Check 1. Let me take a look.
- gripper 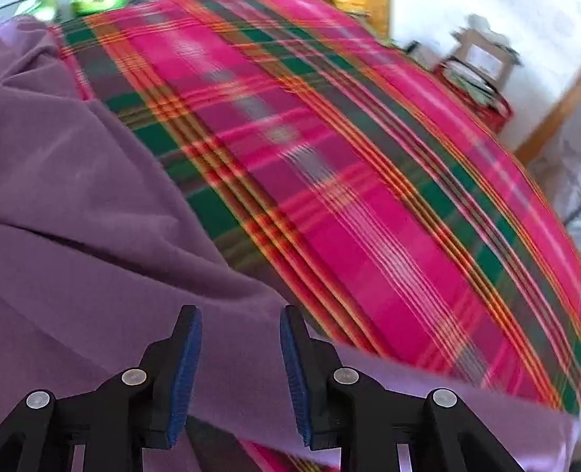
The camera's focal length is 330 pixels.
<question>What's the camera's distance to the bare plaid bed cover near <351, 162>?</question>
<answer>26.4 centimetres</answer>
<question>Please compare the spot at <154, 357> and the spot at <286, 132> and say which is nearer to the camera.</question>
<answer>The spot at <154, 357></answer>
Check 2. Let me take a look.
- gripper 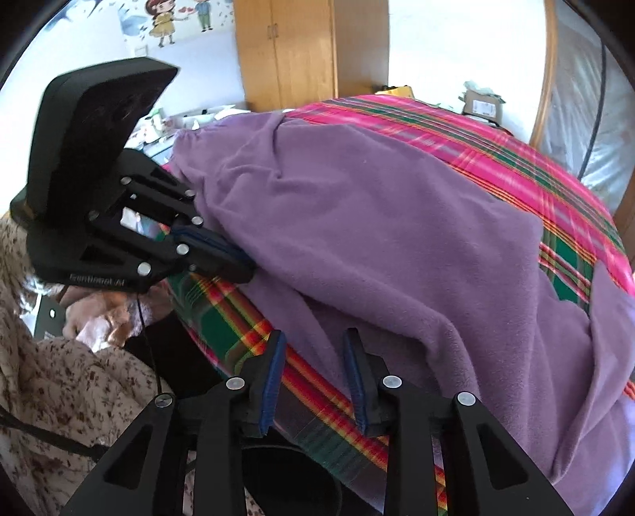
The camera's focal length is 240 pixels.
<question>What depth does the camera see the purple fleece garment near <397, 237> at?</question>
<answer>15.0 centimetres</answer>
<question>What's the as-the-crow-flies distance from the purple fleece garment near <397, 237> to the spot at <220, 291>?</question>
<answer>12.1 centimetres</answer>
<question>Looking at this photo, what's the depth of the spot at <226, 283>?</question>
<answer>15.8 centimetres</answer>
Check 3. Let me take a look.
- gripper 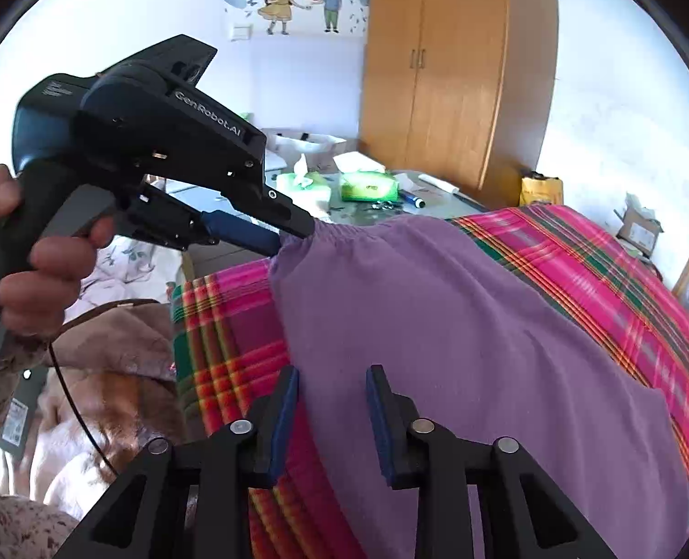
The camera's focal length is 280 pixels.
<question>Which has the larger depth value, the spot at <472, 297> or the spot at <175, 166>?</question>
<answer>The spot at <472, 297></answer>
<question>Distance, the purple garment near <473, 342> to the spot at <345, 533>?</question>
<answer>11.9 centimetres</answer>
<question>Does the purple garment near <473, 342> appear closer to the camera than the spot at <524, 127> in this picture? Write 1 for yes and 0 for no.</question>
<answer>1</answer>
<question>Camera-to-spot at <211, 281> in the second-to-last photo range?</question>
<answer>16.1 centimetres</answer>
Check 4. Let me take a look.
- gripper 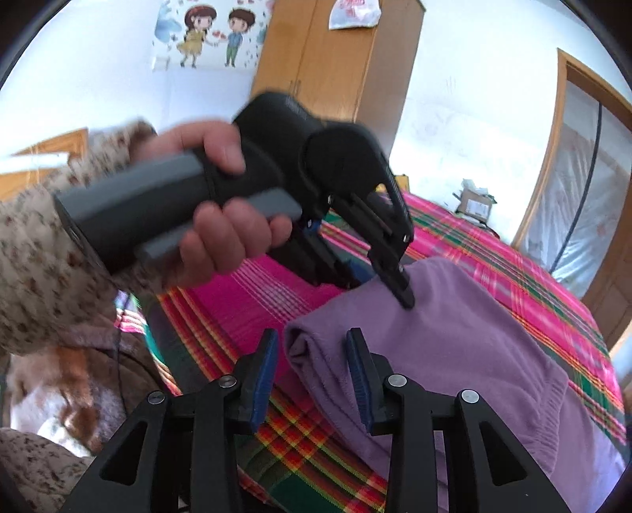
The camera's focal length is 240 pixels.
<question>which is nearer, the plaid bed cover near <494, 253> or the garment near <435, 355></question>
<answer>The garment</answer>
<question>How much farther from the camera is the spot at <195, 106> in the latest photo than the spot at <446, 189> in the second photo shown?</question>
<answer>92.8 centimetres</answer>
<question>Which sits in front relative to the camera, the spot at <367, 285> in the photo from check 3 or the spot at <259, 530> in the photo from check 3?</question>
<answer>The spot at <259, 530> in the photo from check 3</answer>
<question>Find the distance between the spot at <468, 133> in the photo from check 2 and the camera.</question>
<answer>36.8 centimetres</answer>
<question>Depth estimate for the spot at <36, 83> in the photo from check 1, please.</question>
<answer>16.9 centimetres</answer>
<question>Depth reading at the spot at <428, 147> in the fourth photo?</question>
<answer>126.9 centimetres</answer>
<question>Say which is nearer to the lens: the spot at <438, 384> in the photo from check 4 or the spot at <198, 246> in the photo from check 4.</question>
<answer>The spot at <198, 246> in the photo from check 4</answer>
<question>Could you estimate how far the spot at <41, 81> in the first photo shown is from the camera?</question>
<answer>17.2 centimetres</answer>
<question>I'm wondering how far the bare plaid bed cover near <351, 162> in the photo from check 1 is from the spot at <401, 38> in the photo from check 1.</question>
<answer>128.0 centimetres</answer>
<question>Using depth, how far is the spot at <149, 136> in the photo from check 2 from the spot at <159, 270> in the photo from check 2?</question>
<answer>121.4 centimetres</answer>
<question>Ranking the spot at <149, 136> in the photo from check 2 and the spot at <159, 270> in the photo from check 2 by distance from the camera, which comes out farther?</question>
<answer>The spot at <149, 136> in the photo from check 2</answer>
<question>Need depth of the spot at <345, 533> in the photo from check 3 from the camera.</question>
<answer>8.1 centimetres</answer>
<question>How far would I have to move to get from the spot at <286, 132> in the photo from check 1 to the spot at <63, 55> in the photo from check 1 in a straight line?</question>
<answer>25.1 centimetres</answer>
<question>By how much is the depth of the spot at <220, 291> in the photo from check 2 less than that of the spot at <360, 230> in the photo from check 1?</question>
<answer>7.4 centimetres</answer>
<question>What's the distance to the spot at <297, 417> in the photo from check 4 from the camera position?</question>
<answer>12.0 centimetres</answer>
